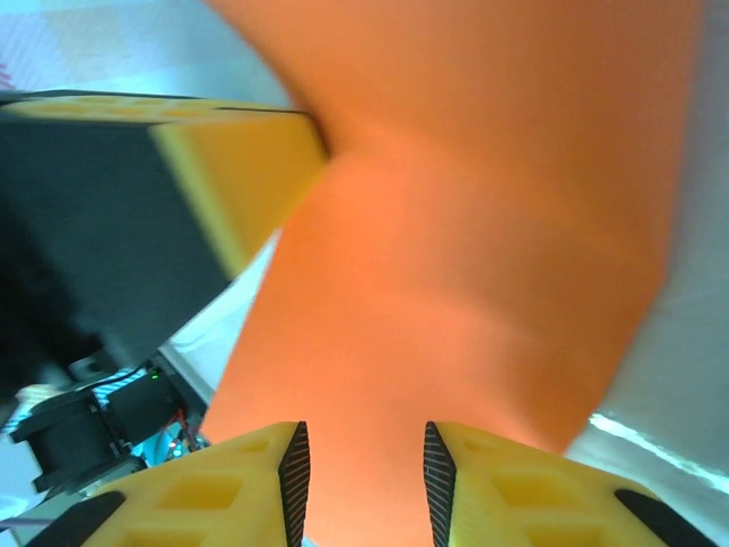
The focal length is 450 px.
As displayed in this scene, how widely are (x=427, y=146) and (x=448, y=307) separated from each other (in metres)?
0.038

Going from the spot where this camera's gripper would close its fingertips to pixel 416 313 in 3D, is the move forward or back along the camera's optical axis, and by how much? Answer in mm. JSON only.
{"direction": "forward", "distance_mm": 24}

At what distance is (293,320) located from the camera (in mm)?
168

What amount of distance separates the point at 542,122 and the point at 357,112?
0.045 metres

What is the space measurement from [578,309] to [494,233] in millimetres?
21

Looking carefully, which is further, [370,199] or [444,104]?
[370,199]

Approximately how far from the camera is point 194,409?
0.454 meters

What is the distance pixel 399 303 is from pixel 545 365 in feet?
0.137

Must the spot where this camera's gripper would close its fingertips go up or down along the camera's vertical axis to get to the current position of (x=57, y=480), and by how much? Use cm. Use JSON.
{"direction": "down", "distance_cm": 14.3}

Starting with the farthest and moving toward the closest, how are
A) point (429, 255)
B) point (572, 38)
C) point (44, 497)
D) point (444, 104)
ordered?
point (44, 497) → point (429, 255) → point (444, 104) → point (572, 38)

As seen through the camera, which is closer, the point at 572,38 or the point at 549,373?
the point at 572,38

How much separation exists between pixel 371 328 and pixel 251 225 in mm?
55

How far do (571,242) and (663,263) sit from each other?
0.014 metres

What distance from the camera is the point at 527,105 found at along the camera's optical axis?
0.235 feet

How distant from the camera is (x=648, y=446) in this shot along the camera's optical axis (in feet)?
0.264

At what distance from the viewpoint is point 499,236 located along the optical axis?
87mm

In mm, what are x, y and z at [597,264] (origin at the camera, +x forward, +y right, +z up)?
(74, 40, 2)

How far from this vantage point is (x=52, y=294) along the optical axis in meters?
0.099

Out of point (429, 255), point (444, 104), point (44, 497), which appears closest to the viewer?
point (444, 104)

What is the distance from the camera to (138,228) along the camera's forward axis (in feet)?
0.294

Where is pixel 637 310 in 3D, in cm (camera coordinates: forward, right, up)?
(7.2, 4.5, -0.6)

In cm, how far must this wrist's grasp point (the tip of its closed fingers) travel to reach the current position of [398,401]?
5.1

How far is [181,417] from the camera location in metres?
0.480

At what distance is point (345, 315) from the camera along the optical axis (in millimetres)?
146

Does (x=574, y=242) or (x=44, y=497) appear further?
(x=44, y=497)

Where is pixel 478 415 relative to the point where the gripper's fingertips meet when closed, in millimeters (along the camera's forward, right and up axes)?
(22, 29, -1)

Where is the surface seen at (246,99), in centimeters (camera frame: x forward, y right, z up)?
(13.6, -3.4, 5.4)
